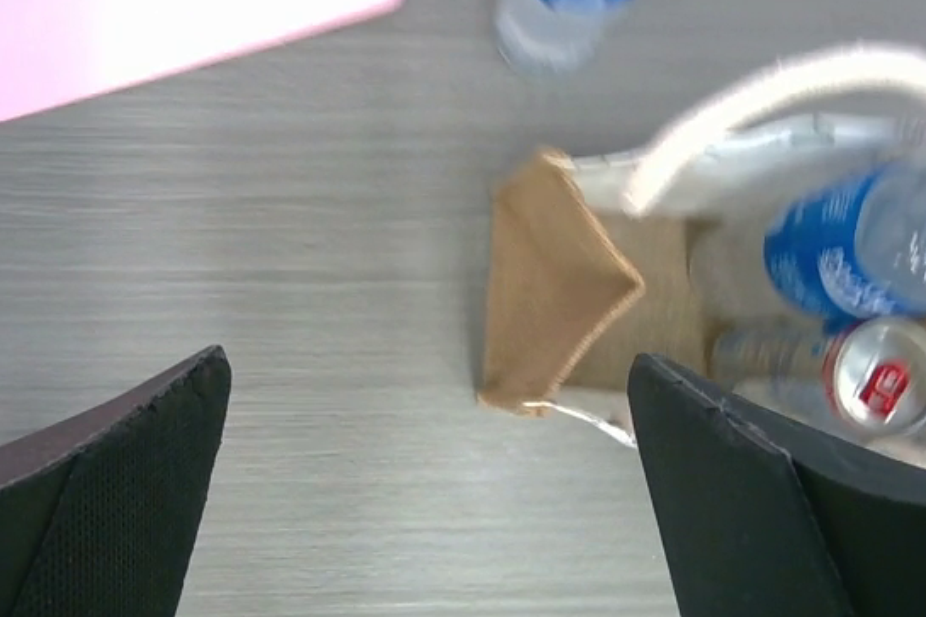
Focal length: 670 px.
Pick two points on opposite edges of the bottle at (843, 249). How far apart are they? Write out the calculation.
True span ≈ 5.8 cm
Edges: (837, 184), (850, 317)
Apparent span = sqrt((850 - 837)^2 + (317 - 184)^2) = 134 px
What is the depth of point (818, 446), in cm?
9.1
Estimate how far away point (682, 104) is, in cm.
42.4
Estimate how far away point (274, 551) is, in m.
0.399
